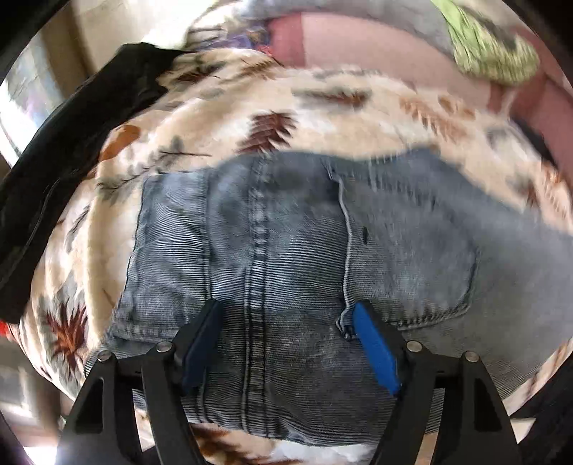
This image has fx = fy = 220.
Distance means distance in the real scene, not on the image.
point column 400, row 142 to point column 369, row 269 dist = 8 in
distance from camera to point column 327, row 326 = 4 in
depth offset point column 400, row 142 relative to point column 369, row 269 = 5 in
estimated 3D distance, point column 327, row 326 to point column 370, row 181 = 4 in
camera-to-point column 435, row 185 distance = 6 in
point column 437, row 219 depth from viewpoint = 5 in
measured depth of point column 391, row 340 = 3 in
